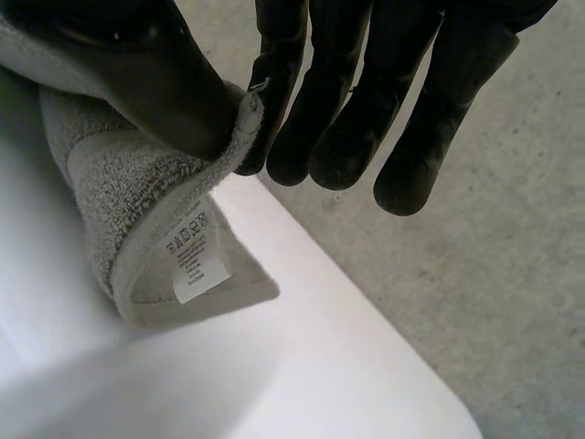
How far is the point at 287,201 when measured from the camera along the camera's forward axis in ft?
2.343

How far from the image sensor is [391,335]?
0.613 meters

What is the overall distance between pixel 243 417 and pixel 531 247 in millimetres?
528

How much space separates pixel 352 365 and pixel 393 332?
230 mm

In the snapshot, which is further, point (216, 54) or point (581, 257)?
point (216, 54)

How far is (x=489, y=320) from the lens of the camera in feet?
1.946

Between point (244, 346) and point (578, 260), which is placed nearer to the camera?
point (244, 346)

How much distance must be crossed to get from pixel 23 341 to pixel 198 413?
0.113m

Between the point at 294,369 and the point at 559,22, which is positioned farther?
the point at 559,22

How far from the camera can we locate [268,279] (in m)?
0.420

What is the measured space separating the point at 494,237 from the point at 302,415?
0.452 m

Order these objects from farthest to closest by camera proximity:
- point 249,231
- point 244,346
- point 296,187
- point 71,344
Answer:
point 296,187 > point 249,231 > point 244,346 > point 71,344

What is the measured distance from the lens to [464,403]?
61.2cm

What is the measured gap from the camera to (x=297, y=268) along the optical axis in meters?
0.536

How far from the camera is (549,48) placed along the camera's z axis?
0.545m

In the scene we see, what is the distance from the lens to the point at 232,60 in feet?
2.438

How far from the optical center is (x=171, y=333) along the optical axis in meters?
0.269

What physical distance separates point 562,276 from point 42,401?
66.3 centimetres

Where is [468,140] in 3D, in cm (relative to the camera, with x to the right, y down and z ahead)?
(29.6, -12.6, 59.2)

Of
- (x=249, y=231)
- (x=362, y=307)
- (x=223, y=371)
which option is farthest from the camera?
(x=362, y=307)

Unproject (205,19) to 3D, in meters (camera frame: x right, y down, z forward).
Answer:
(-0.179, -0.419, 0.761)

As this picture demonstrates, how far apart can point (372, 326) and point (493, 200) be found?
28.3 cm

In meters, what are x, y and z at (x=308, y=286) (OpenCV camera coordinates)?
(0.027, 0.100, 0.513)
